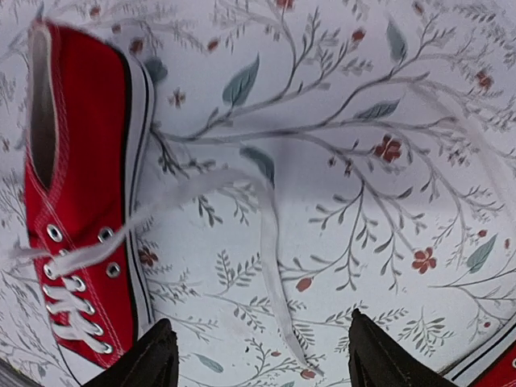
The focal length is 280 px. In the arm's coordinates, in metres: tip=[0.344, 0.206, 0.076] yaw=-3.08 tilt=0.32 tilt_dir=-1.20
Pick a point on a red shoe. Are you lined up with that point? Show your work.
Red shoe: at (92, 93)
Where the gripper would land: (273, 264)
Offset right in the picture ≈ -0.078 m
Offset up in the picture ≈ 0.097 m
Picture right, in the arm's axes = (cos(yaw), sin(yaw)) = (cos(-3.08), sin(-3.08)) = (-0.998, -0.062)
Picture up, in the arm's axes = (-sin(yaw), cos(yaw)) = (0.062, -0.998)
Move = offset right × picture right + offset up × picture up = -0.078 × (-0.998, -0.062) + 0.097 × (0.062, -0.998) = (0.084, -0.092) m
Goal = tip + move = (0.344, 0.206) + (0.084, -0.092) = (0.428, 0.114) m
Length of the move = √(0.084² + (-0.092)²) = 0.125 m
Lined up (within 0.02 m)? 0.125 ≥ 0.02, so no
